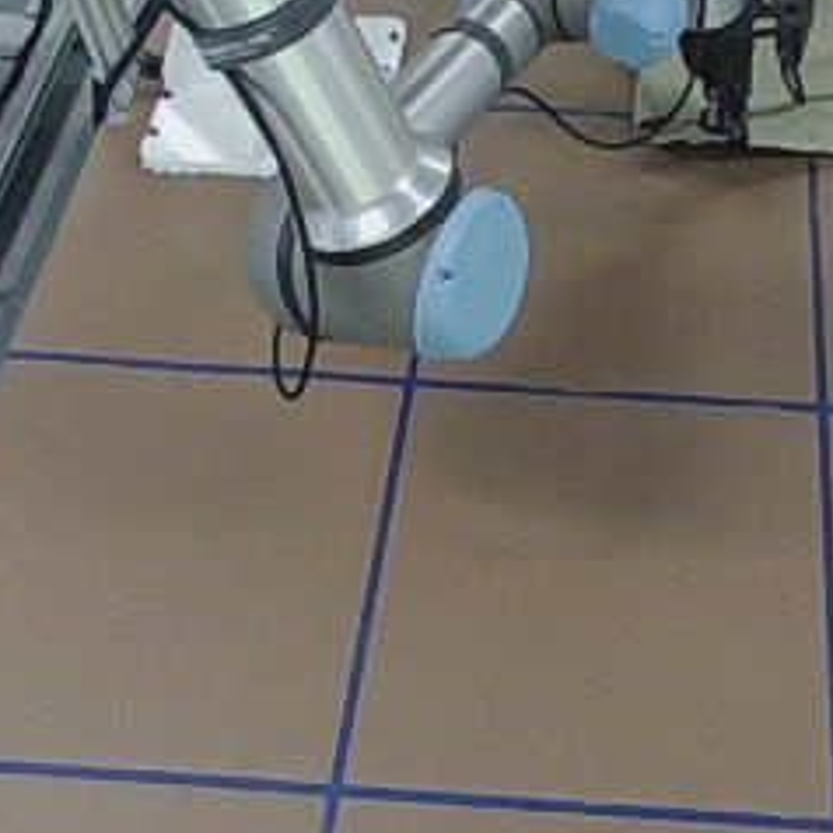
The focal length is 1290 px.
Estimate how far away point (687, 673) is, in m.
1.085
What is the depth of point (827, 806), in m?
1.020
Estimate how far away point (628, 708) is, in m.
1.064
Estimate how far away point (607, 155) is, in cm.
143.9
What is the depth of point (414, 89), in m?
1.062
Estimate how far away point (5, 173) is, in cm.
245.8
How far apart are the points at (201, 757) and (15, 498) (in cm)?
32.4
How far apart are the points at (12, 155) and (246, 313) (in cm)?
146.5
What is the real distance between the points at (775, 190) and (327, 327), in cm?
67.3
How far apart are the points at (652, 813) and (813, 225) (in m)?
0.665
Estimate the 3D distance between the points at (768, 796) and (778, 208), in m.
0.650
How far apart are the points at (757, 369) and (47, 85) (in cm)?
194.1
